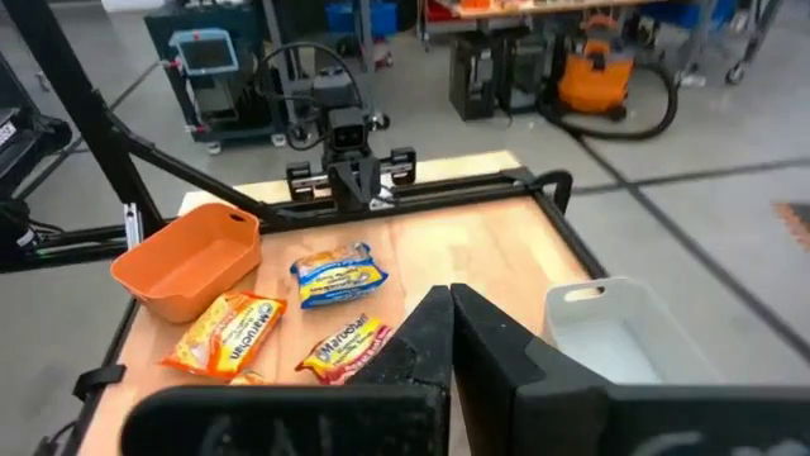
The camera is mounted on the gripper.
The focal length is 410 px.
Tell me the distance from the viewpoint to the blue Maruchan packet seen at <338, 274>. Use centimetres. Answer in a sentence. The blue Maruchan packet seen at <338, 274> sits 63.9 centimetres from the camera.
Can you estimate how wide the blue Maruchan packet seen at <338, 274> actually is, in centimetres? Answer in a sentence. The width of the blue Maruchan packet seen at <338, 274> is 12.2 centimetres.
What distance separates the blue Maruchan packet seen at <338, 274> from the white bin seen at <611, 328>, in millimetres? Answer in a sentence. The blue Maruchan packet seen at <338, 274> and the white bin seen at <611, 328> sit about 407 millimetres from each other.
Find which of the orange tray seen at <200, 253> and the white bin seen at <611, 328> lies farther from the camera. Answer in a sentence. Between the orange tray seen at <200, 253> and the white bin seen at <611, 328>, the one lying at greater depth is the orange tray.
